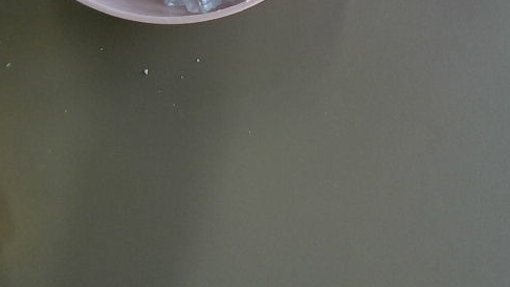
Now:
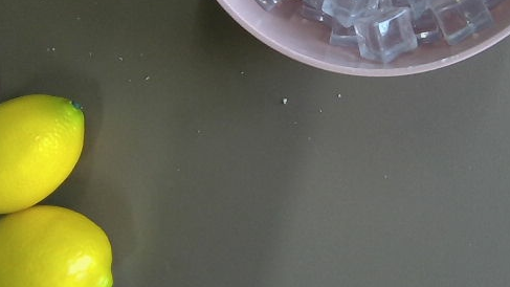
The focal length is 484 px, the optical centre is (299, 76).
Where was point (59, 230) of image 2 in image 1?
out of view
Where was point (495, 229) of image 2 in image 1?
[355, 169]
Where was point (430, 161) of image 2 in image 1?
[289, 113]
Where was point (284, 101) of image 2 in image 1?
[145, 71]
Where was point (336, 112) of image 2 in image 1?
[197, 77]
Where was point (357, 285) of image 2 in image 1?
[235, 239]
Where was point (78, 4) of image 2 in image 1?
out of view
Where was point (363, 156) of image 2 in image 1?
[227, 115]
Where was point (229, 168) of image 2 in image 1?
[100, 143]
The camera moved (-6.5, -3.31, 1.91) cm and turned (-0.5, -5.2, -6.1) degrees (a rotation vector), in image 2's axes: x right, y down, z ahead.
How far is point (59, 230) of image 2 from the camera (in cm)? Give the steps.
In image 1: out of view, so can't triangulate
Estimated depth ≈ 30.7 cm
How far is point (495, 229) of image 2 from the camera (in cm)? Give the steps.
In image 1: (355, 169)
Lens distortion: small
Without the rotation = (355, 169) rotated by (0.5, 5.2, 6.1) degrees = (390, 174)
Parallax in x = 390 - 495 = -105 px
Pixels from centre = 390 - 299 = 91 px
Depth = (focal length · move right - pixels from centre · move ahead) / parallax = (484 · (-6.5) - 91 · 1.91) / (-105) = (-3146 - 173.81) / (-105) = -3319.81 / (-105) = 31.6 cm
